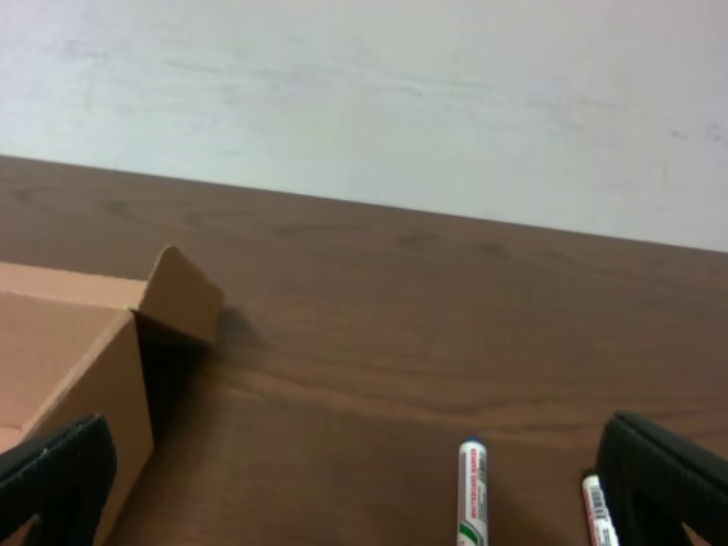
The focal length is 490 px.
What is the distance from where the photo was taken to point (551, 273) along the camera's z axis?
1.702ft

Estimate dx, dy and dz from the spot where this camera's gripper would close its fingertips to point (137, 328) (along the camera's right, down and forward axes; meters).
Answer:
(-0.121, -0.004, 0.170)

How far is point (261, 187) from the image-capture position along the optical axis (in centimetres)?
59.9

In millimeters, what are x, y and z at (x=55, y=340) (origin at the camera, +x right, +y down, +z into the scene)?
(-157, 34, 243)

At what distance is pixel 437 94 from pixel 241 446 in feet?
1.350

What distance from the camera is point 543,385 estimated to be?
0.369m

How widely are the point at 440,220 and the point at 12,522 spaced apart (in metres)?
0.562

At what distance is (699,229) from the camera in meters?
0.601

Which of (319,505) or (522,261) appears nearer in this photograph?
(319,505)

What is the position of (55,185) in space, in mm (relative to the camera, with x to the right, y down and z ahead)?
(-363, -103, 561)

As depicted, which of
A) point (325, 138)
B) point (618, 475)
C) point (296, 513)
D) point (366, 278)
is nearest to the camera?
point (618, 475)

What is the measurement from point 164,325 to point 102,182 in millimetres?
397

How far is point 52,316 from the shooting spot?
9.22 inches

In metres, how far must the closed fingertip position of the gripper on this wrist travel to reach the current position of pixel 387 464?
0.213

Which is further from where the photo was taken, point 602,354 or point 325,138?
point 325,138

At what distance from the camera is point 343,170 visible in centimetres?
58.0

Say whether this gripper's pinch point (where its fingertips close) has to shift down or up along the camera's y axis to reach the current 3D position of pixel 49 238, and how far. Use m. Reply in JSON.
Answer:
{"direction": "up", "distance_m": 0.068}

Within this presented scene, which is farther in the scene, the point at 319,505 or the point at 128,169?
the point at 128,169

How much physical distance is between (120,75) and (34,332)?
0.416 meters

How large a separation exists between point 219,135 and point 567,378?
44.9 centimetres

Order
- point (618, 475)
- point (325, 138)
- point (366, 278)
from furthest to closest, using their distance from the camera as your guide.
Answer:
point (325, 138)
point (366, 278)
point (618, 475)

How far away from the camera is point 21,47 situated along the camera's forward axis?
546mm

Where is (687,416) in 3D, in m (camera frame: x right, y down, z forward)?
(0.231, 0.102, 0.358)

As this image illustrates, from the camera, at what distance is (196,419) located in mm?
303

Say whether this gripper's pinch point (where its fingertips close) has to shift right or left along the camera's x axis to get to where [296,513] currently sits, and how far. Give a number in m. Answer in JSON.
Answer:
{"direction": "left", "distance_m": 0.032}

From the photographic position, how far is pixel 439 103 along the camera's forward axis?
53.7cm

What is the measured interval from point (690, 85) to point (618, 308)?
253mm
